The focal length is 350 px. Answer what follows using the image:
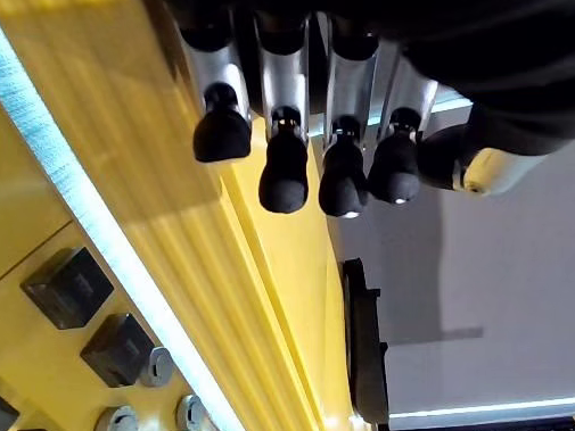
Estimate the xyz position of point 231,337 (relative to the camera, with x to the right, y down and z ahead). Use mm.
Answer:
(-24, 53, 154)

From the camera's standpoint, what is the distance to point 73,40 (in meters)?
0.104

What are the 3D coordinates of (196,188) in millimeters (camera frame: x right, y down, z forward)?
(-30, -9, 124)

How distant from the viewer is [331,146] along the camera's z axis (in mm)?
107

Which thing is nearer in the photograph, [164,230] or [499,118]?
[499,118]

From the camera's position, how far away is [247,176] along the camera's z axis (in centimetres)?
13.9

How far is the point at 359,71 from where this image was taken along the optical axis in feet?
0.307

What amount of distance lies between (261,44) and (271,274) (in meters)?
0.088

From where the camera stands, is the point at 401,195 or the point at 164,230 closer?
the point at 401,195

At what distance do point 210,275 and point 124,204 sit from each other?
39 millimetres

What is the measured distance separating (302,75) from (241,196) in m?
0.050

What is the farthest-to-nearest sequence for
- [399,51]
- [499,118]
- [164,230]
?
[164,230]
[399,51]
[499,118]

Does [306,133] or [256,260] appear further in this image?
[256,260]

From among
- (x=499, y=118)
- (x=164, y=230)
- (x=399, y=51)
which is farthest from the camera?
(x=164, y=230)

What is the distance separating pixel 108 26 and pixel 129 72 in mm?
11

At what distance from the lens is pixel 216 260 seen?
0.137 metres

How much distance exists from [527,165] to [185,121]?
0.093 m

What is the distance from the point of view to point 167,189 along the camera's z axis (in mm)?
124

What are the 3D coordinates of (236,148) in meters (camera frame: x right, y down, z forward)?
(-0.014, -0.018, 0.100)

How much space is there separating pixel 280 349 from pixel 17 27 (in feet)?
0.460

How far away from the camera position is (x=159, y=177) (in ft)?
0.401

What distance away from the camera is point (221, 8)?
0.260ft

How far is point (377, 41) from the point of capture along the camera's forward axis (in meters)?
0.091
